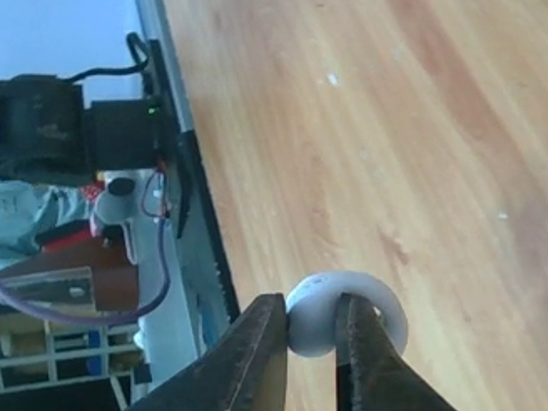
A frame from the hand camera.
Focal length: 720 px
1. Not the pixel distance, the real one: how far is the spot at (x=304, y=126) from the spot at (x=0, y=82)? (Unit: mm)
384 mm
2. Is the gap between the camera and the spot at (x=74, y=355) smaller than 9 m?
yes
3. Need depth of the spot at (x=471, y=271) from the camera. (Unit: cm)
18.0 cm
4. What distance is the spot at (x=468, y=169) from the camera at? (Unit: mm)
179 mm
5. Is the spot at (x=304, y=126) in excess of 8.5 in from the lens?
yes
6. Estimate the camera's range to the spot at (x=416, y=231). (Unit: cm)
20.9 cm
